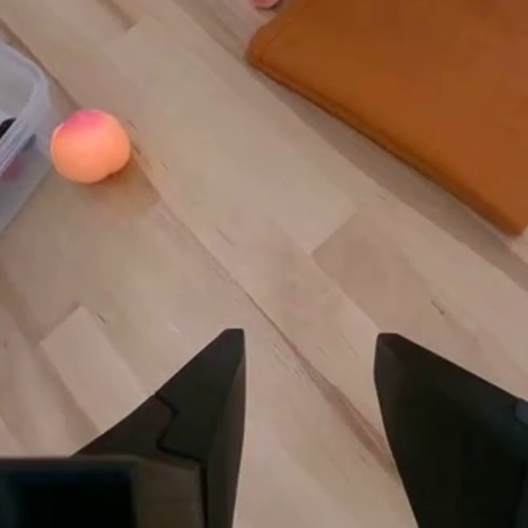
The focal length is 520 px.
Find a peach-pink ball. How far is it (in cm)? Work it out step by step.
Position in the image: (91, 149)
Edge pixels: (55, 164), (122, 127)
Size in pixels = sqrt((122 - 55)^2 + (164 - 127)^2) = 77 px
True size: about 5.2 cm
Depth = focal length * true size / size in pixels = 520 * 5.2 / 77 = 35.1 cm
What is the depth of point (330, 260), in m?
0.34
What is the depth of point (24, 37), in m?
0.44
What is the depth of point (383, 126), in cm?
34.9
